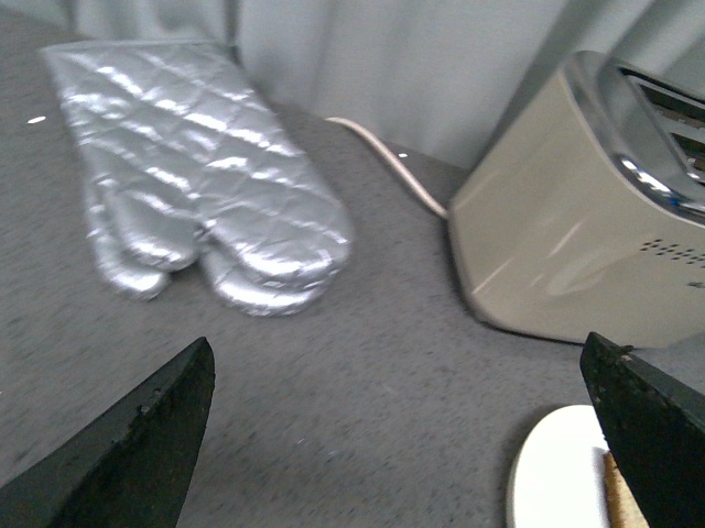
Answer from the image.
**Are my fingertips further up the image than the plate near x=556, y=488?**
yes

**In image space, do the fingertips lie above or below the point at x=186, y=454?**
above

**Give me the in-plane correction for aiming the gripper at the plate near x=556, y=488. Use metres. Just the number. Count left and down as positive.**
[-0.130, +0.213]

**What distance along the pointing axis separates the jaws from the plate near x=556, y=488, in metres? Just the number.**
0.105

